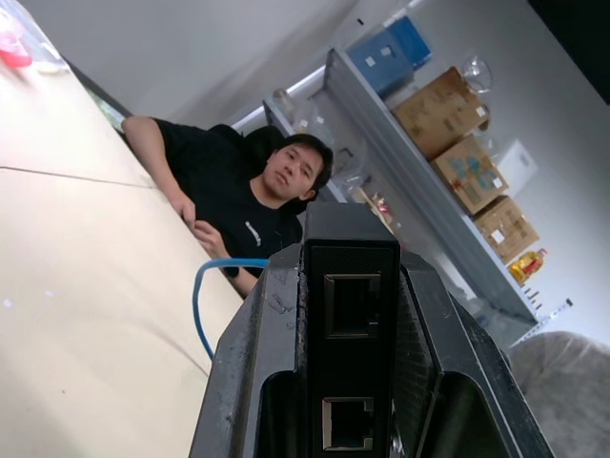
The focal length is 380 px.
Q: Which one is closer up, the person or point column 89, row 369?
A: point column 89, row 369
